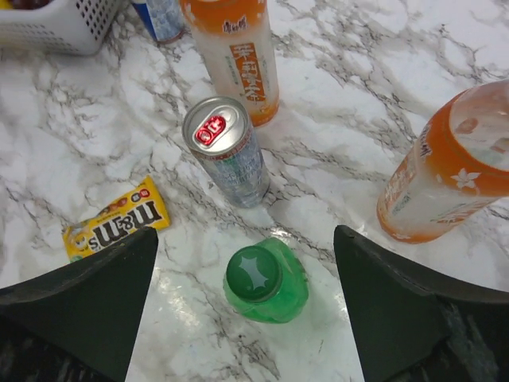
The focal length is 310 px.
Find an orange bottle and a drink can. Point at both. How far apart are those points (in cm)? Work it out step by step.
Orange bottle: at (231, 29), depth: about 23.4 cm
Drink can: at (219, 137), depth: about 22.8 cm
Gap across the image: about 8.3 cm
Depth gap = 23.4 - 22.8 = 0.6 cm
Distance = sqrt(gap across the image^2 + depth gap^2) = sqrt(8.3^2 + 0.6^2) = 8.3 cm
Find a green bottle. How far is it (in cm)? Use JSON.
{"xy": [266, 282], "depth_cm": 16.1}
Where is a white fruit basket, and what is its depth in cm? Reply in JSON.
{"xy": [71, 27], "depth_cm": 39.2}
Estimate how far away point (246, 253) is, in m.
0.164
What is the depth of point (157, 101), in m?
0.416
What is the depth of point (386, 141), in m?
0.347
